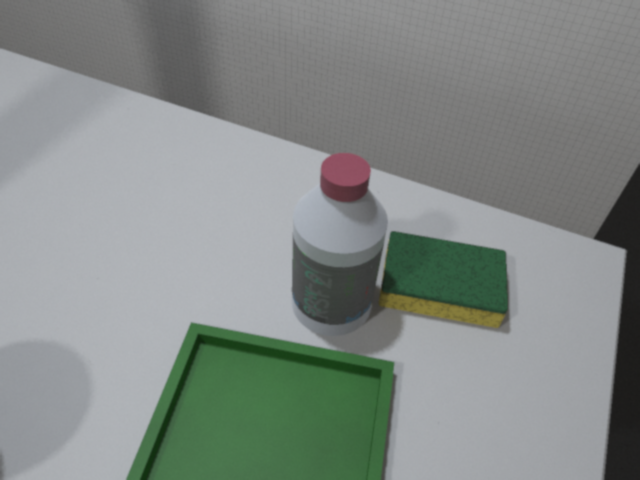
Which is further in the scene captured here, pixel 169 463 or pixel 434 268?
pixel 434 268

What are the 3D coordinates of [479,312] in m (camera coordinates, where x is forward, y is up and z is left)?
(0.419, -0.053, -0.118)

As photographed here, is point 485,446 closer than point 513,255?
Yes

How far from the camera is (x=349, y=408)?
0.379 meters

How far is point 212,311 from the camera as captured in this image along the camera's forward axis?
42.9 cm

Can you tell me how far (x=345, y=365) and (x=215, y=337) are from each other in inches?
3.66

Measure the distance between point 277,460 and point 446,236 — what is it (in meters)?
0.239

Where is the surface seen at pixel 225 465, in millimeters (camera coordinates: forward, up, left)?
(350, -139, 58)

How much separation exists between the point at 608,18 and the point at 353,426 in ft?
1.415

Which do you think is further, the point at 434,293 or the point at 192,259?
the point at 192,259

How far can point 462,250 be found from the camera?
448mm

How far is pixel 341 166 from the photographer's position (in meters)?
0.340

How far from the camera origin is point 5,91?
1.970 feet

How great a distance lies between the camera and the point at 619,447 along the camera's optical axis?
4.050 ft

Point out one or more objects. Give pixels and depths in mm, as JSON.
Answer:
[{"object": "bottle", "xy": [337, 248], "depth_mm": 348}]

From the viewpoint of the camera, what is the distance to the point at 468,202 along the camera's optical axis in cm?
52.1

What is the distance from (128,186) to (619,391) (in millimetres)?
1257

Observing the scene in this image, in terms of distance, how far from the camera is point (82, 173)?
0.522 meters
